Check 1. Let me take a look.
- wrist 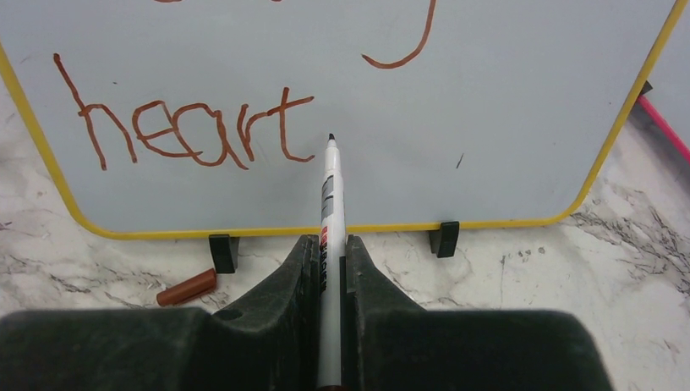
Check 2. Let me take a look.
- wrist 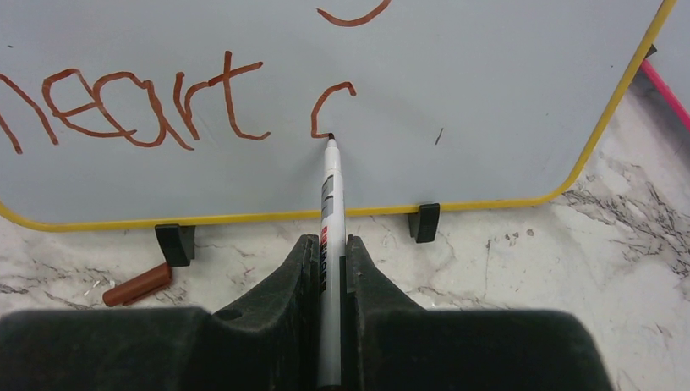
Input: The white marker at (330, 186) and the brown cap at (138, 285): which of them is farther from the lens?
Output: brown cap
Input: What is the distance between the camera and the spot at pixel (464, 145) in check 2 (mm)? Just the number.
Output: 212
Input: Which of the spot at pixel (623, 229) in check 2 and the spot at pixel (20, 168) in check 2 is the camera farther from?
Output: spot at pixel (623, 229) in check 2
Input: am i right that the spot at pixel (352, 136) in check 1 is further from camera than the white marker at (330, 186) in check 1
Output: Yes.
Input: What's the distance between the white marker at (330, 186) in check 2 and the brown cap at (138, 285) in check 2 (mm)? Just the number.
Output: 151
